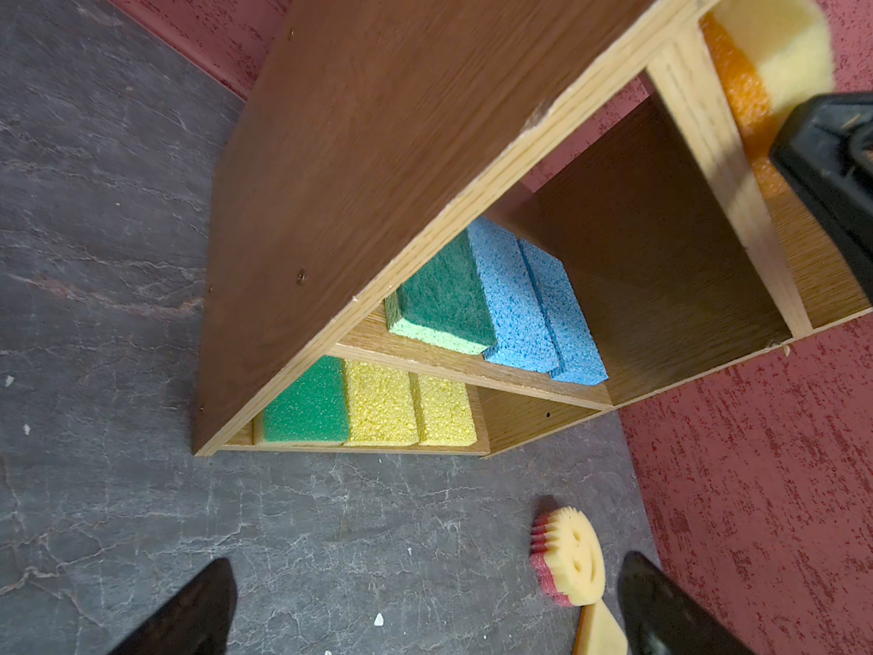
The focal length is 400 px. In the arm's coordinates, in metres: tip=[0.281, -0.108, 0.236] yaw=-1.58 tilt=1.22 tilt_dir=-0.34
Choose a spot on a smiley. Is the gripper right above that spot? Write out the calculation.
Smiley: at (572, 561)
Where the gripper would land: (163, 631)
Gap right in the picture ≈ 0.399 m
Gap up in the picture ≈ 0.071 m
Picture right, in the arm's axes = (cos(yaw), sin(yaw)) = (cos(-1.58), sin(-1.58)) = (-0.009, -1.000)
Picture up, in the arm's axes = (-sin(yaw), cos(yaw)) = (1.000, -0.009)
Move = gap right × picture right + gap up × picture up = 0.399 × (-0.009, -1.000) + 0.071 × (1.000, -0.009) = (0.067, -0.400) m
New position = tip + move = (0.281, -0.108) + (0.067, -0.400) = (0.348, -0.508) m
Length of the move = √(0.067² + (-0.400)²) = 0.406 m
Lined up (within 0.02 m)? 0.406 ≥ 0.02, so no
